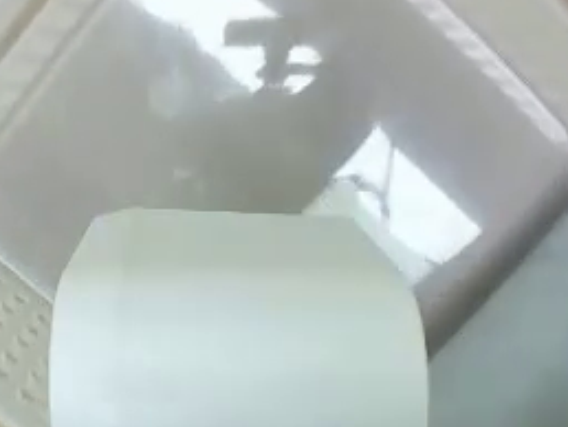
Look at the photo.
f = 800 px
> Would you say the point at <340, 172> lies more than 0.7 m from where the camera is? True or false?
false
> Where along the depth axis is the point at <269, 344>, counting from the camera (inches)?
roughly 3.4 in
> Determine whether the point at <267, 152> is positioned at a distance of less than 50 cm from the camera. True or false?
true
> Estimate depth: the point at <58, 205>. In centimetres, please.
roughly 30.0 cm
